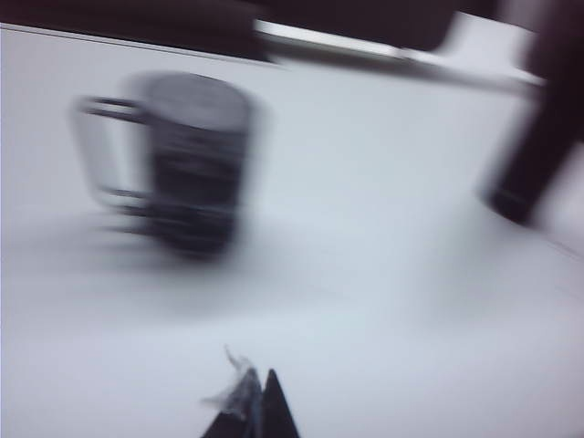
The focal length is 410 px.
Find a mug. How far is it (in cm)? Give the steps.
Position in the image: (195, 116)
Edge pixels: (147, 232), (171, 74)
Apparent span = √((171 − 147)² + (232 − 74)²) = 160 px
Actual span ≈ 10.7 cm
Depth = focal length × actual span / apparent span = 410 × 10.7 / 160 = 27.4 cm
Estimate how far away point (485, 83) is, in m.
0.868
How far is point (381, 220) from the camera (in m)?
0.376
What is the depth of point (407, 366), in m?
0.259
